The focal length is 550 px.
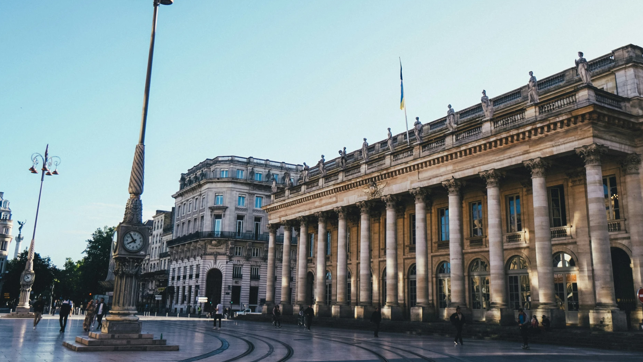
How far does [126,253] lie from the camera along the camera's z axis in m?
17.1

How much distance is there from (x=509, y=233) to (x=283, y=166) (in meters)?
47.8

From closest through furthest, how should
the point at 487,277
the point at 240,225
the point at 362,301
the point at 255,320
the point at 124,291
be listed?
the point at 124,291 < the point at 487,277 < the point at 362,301 < the point at 255,320 < the point at 240,225

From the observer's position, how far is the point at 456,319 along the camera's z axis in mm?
24203

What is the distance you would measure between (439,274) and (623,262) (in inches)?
489

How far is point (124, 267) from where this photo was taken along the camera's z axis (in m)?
17.3

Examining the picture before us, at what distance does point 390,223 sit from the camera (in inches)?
1530

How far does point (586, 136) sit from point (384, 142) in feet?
65.0

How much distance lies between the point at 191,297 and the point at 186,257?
5933 millimetres

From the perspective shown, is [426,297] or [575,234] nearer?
[575,234]

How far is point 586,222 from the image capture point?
28.9 metres

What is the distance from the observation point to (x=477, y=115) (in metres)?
35.3

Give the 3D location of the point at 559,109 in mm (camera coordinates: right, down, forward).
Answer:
(12123, -3647, 27326)

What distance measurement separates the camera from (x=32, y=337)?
22134mm

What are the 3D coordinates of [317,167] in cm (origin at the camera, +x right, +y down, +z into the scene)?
(-32, -128, 5093)

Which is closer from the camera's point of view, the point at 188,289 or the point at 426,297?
the point at 426,297

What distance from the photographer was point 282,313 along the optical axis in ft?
163

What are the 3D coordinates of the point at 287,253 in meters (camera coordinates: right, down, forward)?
(-3.15, 6.76, 51.57)

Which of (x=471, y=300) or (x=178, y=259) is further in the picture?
(x=178, y=259)

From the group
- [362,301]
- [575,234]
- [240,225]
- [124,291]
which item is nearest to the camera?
[124,291]

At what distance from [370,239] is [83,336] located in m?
24.6

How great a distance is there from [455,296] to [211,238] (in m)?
43.0

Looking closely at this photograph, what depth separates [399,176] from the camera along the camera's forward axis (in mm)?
38194
